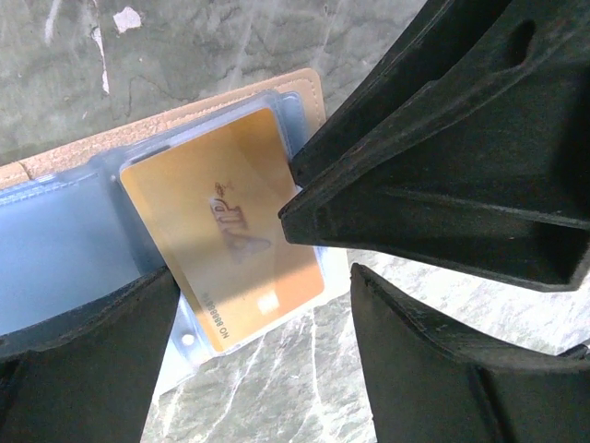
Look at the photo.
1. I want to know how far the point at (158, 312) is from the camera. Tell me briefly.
Looks like 13.0 centimeters.
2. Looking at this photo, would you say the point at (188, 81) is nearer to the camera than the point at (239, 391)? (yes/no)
Yes.
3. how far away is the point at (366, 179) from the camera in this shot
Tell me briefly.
The depth is 10.8 centimeters.
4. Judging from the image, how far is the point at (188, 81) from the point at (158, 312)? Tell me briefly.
I get 7.6 centimeters.
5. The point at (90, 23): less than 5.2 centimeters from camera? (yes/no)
No.
